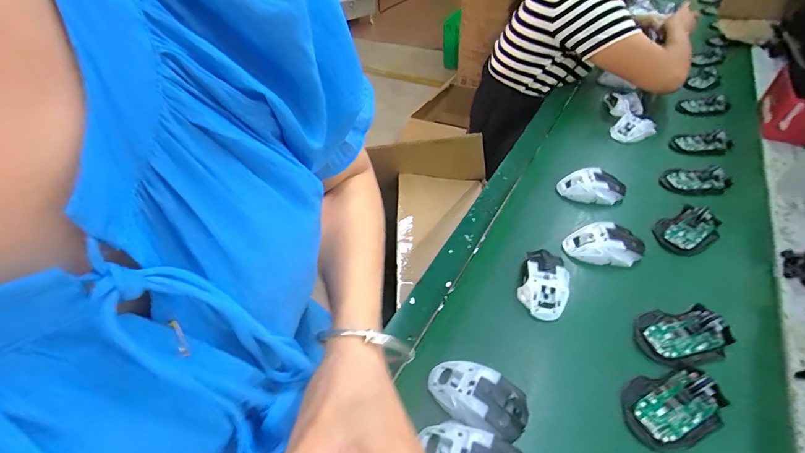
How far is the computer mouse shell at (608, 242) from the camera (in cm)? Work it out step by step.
Edge pixels: (561, 242), (645, 248)
Real size ~ 13.2 cm
Size in pixels = sqrt((645 - 561)**2 + (248 - 242)**2) = 84 px
Focal length ~ 350 px
Distance = focal length * real size / size in pixels = 350 * 13.2 / 84 = 55.0 cm
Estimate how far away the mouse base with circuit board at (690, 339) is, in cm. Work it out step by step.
Edge pixels: (635, 342), (730, 327)
Real size ~ 12.3 cm
Size in pixels = sqrt((730 - 635)**2 + (342 - 327)**2) = 96 px
Distance = focal length * real size / size in pixels = 350 * 12.3 / 96 = 44.8 cm
